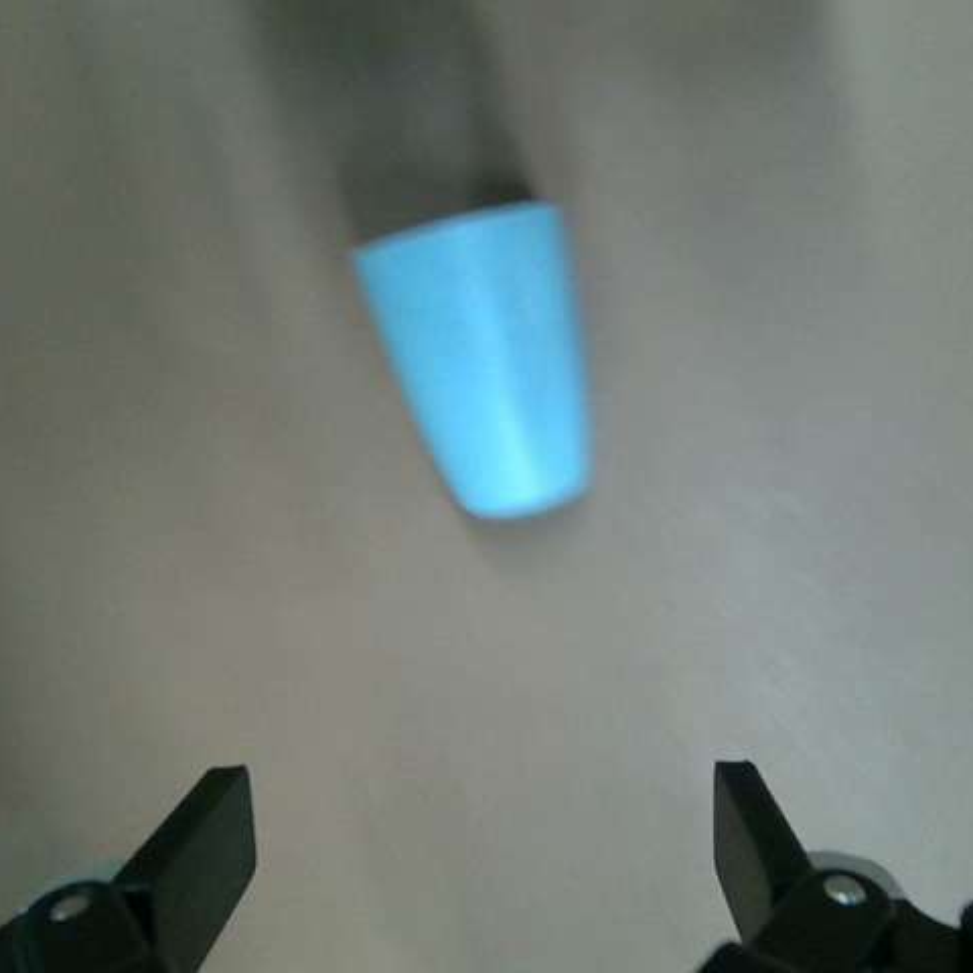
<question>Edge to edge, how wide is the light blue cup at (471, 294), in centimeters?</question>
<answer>6.8</answer>
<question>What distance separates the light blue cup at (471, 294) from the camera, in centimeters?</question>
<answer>26.2</answer>
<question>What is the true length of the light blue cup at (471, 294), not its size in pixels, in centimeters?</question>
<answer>10.9</answer>
